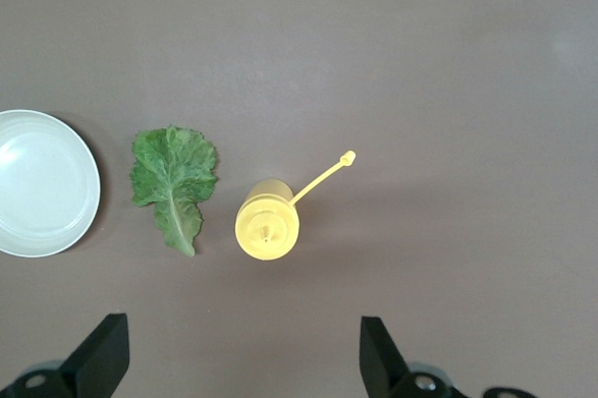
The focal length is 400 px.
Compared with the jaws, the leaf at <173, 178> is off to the left.
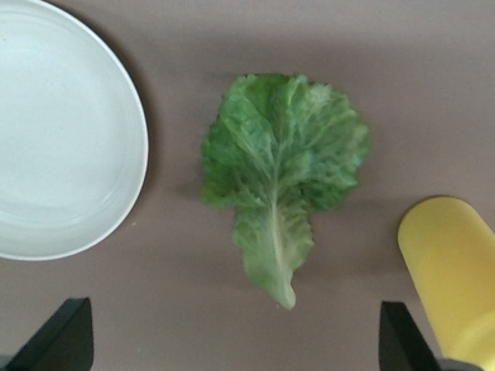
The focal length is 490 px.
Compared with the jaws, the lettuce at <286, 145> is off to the right.
